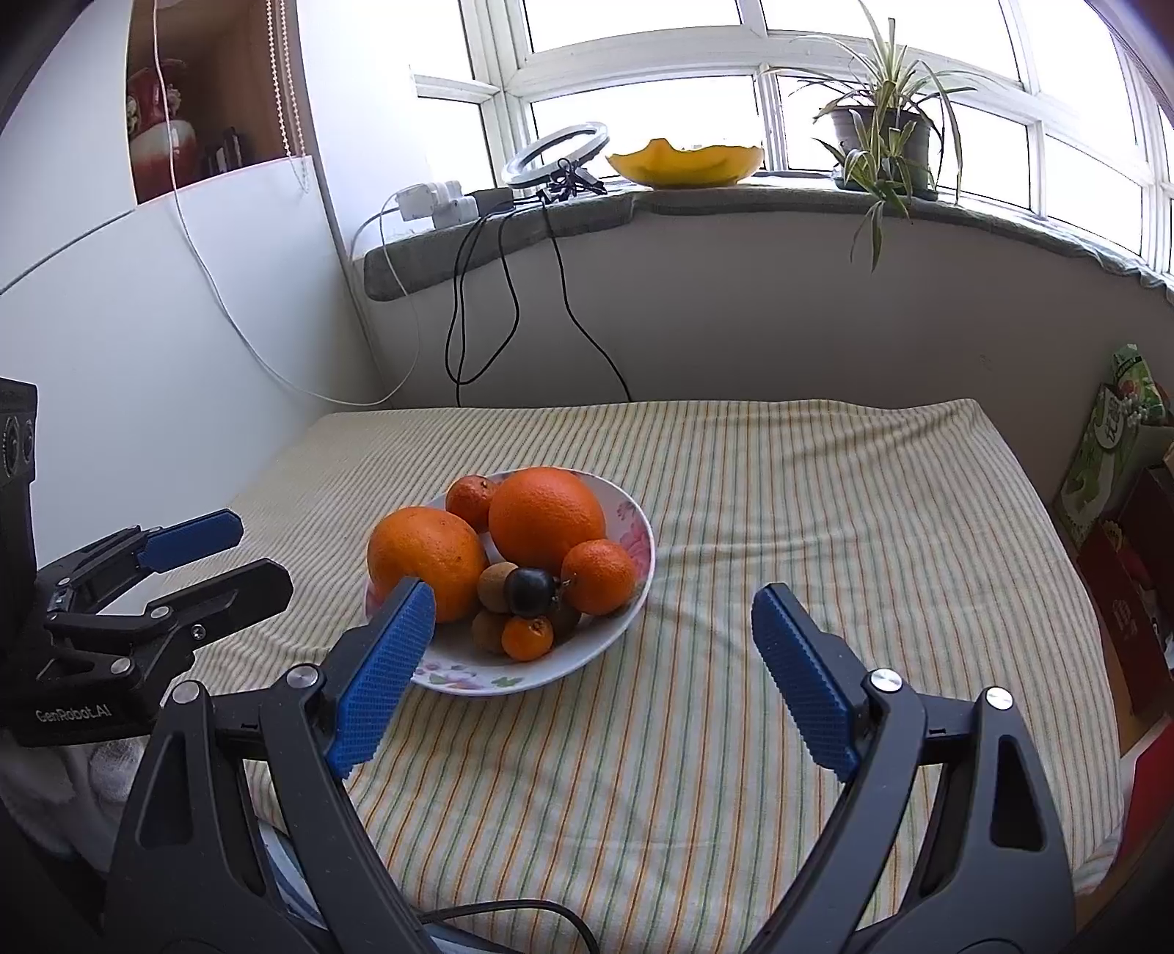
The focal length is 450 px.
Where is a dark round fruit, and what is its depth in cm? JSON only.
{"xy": [527, 588], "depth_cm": 20.0}
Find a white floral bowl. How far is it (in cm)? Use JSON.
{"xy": [454, 667], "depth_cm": 20.4}
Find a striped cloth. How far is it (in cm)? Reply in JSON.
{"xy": [654, 793], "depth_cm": 15.7}
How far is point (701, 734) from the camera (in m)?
0.176
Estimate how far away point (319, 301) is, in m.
0.556
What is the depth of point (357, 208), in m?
0.577
